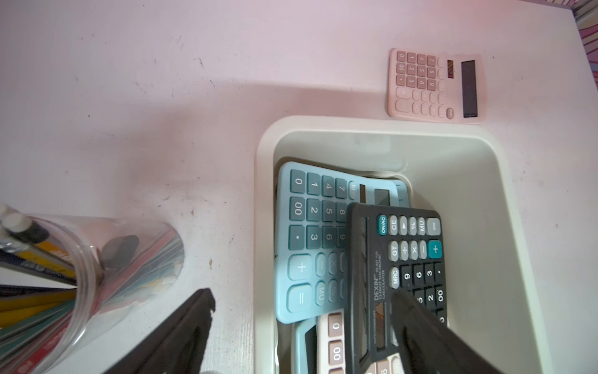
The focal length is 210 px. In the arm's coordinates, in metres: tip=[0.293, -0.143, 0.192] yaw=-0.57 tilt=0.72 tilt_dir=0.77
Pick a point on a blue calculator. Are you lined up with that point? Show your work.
Blue calculator: at (310, 239)
Going straight down, the gripper lands at: (283, 276)
Gap right in the image: about 0.023 m
Gap up in the image: about 0.025 m
Image right, in the arm's axes = (cos(yaw), sin(yaw)) = (cos(-0.57), sin(-0.57)) = (0.842, -0.540)
Image up, in the arm's axes = (-sin(yaw), cos(yaw)) = (0.540, 0.842)
Move = gap right * image right + gap up * image up = 0.023 * (0.842, -0.540) + 0.025 * (0.540, 0.842) = (0.033, 0.009) m
Goal = tip + move = (0.293, -0.143) + (0.033, 0.009) = (0.326, -0.134) m
Length of the move = sqrt(0.033^2 + 0.009^2) = 0.034 m
Lined up (within 0.02 m)? 0.034 >= 0.02, so no
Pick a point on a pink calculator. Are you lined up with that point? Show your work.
Pink calculator: at (434, 86)
Going straight down, the gripper lands at: (283, 276)
Gap right in the image: about 0.251 m
Gap up in the image: about 0.245 m
Image right, in the arm's axes = (cos(yaw), sin(yaw)) = (cos(-0.57), sin(-0.57)) = (0.842, -0.540)
Image up, in the arm's axes = (-sin(yaw), cos(yaw)) = (0.540, 0.842)
Move = gap right * image right + gap up * image up = 0.251 * (0.842, -0.540) + 0.245 * (0.540, 0.842) = (0.344, 0.071) m
Goal = tip + move = (0.293, -0.143) + (0.344, 0.071) = (0.637, -0.072) m
Length of the move = sqrt(0.344^2 + 0.071^2) = 0.351 m
Lined up (within 0.02 m)? 0.351 >= 0.02, so no
